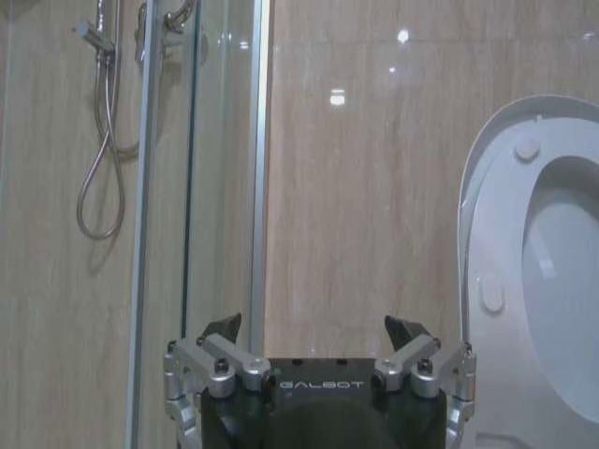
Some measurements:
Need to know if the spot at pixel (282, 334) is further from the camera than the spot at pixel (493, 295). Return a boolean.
true
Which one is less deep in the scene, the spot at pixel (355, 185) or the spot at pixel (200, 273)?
spot at pixel (200, 273)
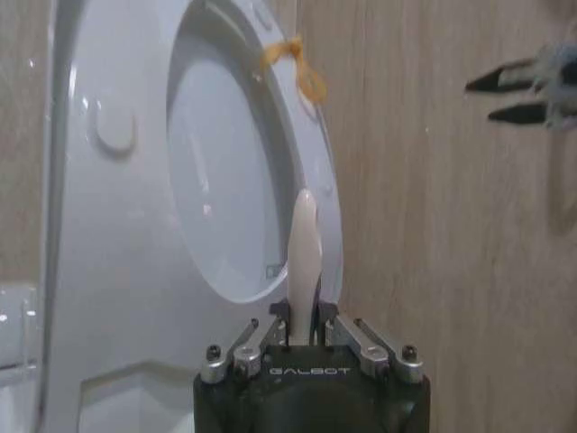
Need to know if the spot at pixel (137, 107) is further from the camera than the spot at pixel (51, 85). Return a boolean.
true
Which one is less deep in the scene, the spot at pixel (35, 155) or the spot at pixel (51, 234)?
spot at pixel (51, 234)
